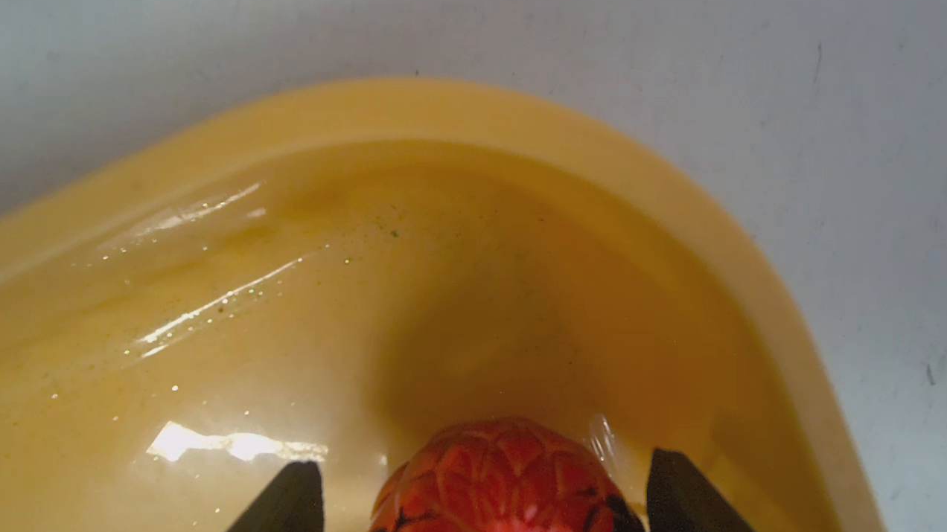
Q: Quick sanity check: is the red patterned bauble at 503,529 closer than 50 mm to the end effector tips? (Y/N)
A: Y.
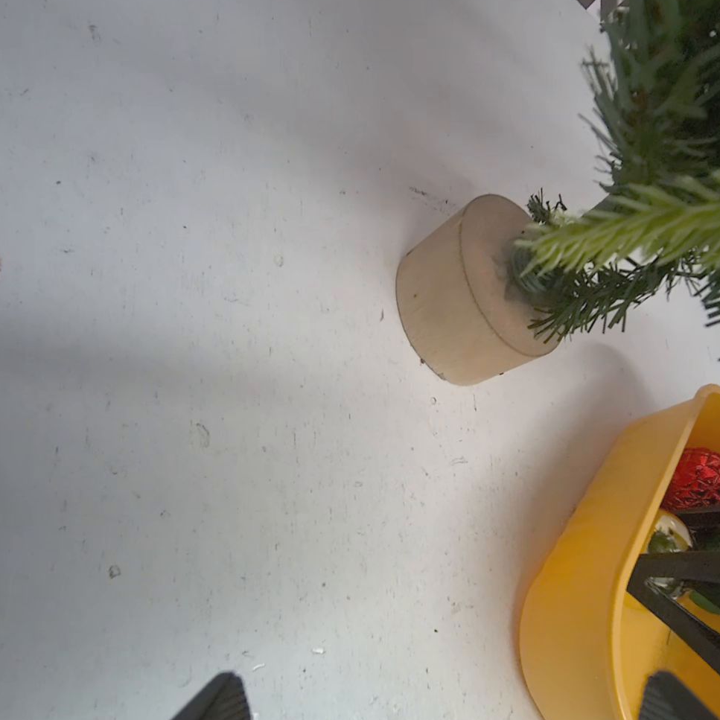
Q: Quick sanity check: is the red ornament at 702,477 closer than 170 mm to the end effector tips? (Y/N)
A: N.
